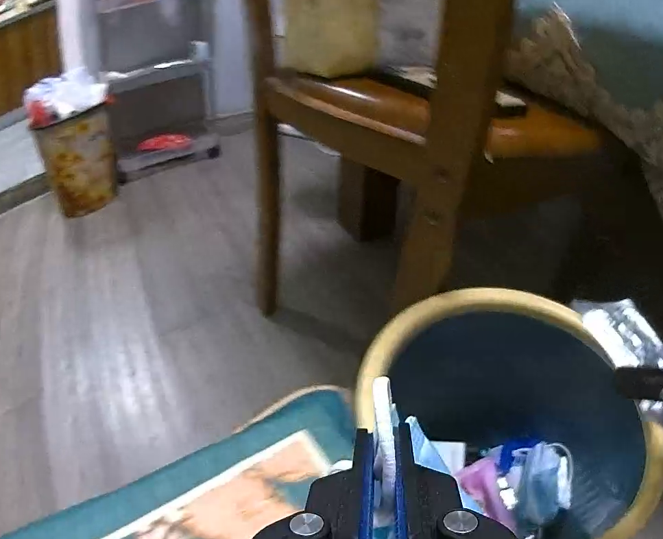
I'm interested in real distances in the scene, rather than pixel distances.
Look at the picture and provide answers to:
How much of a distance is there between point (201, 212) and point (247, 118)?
2.004 ft

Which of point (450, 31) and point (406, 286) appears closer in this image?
point (450, 31)

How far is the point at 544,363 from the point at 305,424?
252 mm

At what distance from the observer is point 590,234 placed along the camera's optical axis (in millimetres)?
539

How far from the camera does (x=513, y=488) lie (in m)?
0.351

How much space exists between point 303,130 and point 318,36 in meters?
0.103

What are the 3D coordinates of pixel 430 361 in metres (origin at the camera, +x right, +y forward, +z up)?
(0.091, 0.378, -0.084)

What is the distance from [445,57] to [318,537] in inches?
11.15

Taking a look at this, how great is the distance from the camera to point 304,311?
737mm

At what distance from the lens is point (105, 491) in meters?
0.460

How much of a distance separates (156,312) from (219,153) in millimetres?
718

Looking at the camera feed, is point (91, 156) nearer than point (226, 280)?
No

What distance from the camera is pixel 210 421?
22.00 inches

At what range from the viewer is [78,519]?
8.92 inches

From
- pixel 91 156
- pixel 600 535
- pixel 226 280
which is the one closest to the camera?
pixel 600 535

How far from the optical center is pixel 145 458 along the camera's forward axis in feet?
1.661

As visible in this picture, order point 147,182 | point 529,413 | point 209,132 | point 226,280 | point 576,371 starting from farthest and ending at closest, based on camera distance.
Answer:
point 209,132, point 147,182, point 226,280, point 529,413, point 576,371

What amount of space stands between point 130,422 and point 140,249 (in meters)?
0.455

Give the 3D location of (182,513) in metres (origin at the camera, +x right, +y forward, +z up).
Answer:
(-0.108, 0.240, -0.160)

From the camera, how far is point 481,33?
0.225 meters

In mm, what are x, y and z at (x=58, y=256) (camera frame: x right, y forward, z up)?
(-683, 897, 59)

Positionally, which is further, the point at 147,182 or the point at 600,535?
the point at 147,182

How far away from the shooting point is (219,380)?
617mm
